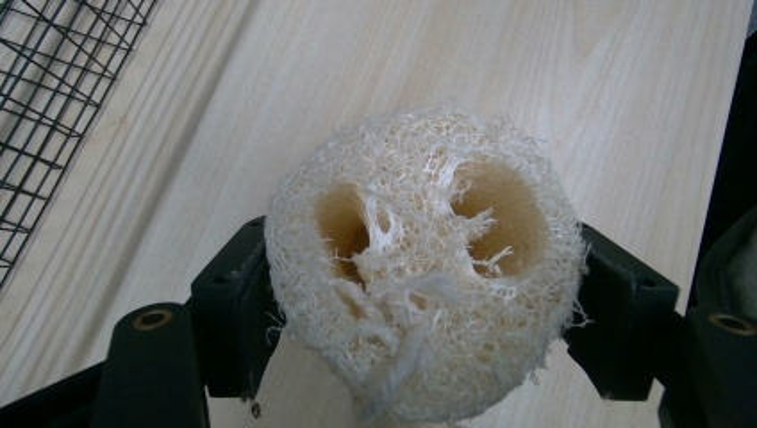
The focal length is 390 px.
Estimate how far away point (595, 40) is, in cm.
17.1
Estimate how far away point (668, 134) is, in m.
0.166
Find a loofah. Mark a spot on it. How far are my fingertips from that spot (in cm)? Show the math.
Where the fingertips would meet: at (411, 240), depth ≈ 11.4 cm
Loofah: at (427, 250), depth ≈ 6.2 cm
Forward = object depth - fingertip depth = 6.2 - 11.4 = -5.2 cm
Right of the fingertips ≈ -0.2 cm
Down from the fingertips ≈ -0.2 cm
Straight-line distance = √(forward² + right² + down²) = √((-5.2)² + (-0.2)² + (-0.2)²) = 5.2 cm
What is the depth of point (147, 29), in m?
0.160
